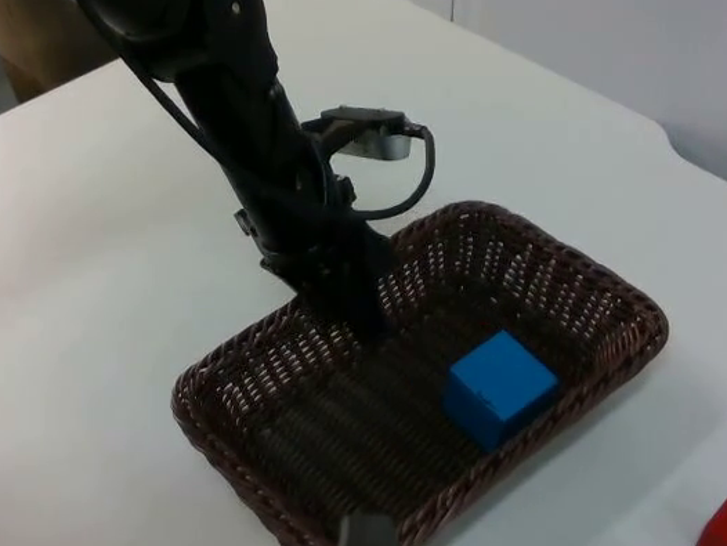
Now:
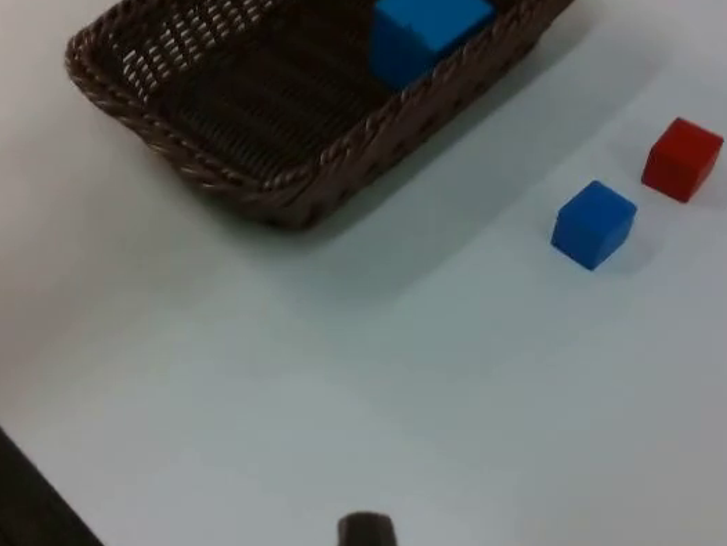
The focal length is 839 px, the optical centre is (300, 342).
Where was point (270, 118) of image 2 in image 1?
[348, 447]
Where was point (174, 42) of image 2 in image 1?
[267, 371]
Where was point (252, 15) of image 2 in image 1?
[337, 344]
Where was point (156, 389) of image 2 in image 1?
out of view
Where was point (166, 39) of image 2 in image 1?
[260, 370]
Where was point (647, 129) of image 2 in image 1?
[703, 488]
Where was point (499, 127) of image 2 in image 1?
[561, 471]
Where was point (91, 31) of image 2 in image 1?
[197, 371]
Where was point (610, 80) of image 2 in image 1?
[668, 429]
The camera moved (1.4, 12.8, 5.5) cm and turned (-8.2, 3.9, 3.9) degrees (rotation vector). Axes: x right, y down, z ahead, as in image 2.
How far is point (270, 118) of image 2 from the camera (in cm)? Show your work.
In image 1: (348, 447)
Lens distortion: small
Without the rotation = (348, 447) rotated by (8.2, -3.9, -3.9) degrees = (294, 325)
Shift in y = 325 − 118 = 207 px
Pixels from centre = 325 − 342 = -17 px
Depth = (focal length × move down − pixels from centre × move ahead) / shift = (839 × 12.8 − (-17) × 5.5) / 207 = (10739.2 − (-93.5)) / 207 = 10832.7 / 207 = 52.3 cm
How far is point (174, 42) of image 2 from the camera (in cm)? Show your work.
In image 1: (267, 371)
Lens distortion: small
Without the rotation = (267, 371) rotated by (8.2, -3.9, -3.9) degrees = (207, 255)
Shift in y = 255 − 42 = 213 px
Pixels from centre = 255 − 342 = -87 px
Depth = (focal length × move down − pixels from centre × move ahead) / shift = (839 × 12.8 − (-87) × 5.5) / 213 = (10739.2 − (-478.5)) / 213 = 11217.7 / 213 = 52.7 cm
